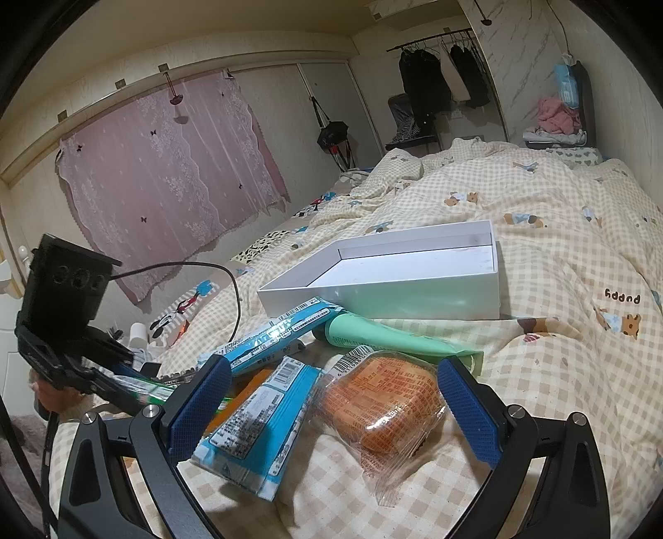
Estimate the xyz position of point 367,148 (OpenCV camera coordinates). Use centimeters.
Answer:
(37.0, -148.5, 251.3)

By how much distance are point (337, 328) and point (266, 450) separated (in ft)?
0.379

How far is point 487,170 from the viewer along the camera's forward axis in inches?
18.82

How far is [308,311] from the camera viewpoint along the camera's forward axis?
0.717 feet

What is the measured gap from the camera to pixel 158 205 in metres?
1.203

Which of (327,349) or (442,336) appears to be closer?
(442,336)

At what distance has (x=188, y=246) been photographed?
138.6cm

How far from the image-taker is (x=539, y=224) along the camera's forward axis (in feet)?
0.864

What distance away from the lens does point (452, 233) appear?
0.329 meters

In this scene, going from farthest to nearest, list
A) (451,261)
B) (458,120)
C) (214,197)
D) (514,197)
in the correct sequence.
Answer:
(458,120)
(214,197)
(514,197)
(451,261)

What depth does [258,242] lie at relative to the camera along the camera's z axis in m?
1.294

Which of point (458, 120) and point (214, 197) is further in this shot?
point (458, 120)

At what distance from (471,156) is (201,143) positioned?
154.3 cm

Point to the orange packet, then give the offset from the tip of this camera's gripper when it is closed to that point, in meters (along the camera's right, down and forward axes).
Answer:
(385, 398), offset (0.025, 0.021, -0.012)

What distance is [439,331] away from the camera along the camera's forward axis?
183 millimetres

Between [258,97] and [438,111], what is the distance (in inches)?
63.74

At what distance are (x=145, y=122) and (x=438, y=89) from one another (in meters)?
2.342

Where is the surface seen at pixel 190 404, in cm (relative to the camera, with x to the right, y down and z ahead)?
(-4.7, 4.0, 6.8)
